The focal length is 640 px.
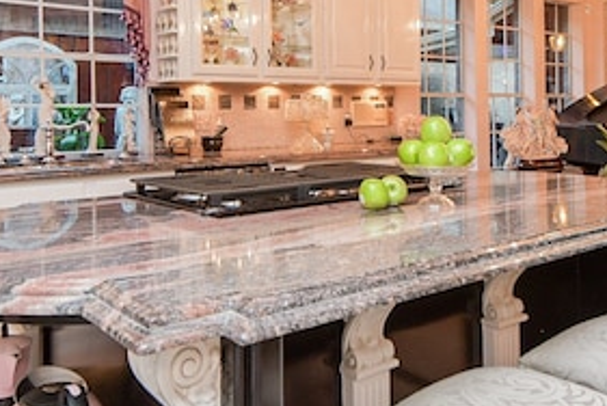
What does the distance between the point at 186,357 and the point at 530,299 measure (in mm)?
1175

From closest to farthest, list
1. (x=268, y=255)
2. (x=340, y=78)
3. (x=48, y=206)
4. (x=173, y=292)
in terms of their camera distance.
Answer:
(x=173, y=292), (x=268, y=255), (x=48, y=206), (x=340, y=78)

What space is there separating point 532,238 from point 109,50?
3438mm

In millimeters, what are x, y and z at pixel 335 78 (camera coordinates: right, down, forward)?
(237, -940, 4724)

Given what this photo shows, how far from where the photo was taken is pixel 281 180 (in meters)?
1.82

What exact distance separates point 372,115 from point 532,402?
4.38 meters

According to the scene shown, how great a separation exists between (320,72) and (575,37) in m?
4.23

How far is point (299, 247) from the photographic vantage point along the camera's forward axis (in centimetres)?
124

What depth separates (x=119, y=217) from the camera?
162 cm

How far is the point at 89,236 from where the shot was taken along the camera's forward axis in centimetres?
138

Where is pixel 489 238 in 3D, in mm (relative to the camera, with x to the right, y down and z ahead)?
(361, 63, 1293)

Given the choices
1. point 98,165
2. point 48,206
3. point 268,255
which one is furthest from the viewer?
point 98,165

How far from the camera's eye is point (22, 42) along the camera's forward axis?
373 cm

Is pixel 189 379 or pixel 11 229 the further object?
pixel 11 229

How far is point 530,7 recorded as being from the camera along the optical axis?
22.2 ft

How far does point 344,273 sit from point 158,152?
10.8 ft

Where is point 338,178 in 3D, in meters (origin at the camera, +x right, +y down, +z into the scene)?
(0.10, -0.08, 1.89)

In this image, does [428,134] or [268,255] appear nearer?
[268,255]

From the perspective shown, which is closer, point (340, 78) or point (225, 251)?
point (225, 251)

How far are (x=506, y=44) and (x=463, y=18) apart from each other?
31.6 inches

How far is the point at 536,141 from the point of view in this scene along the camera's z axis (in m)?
2.49

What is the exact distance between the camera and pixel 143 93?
4.17m

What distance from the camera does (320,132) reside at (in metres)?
5.06
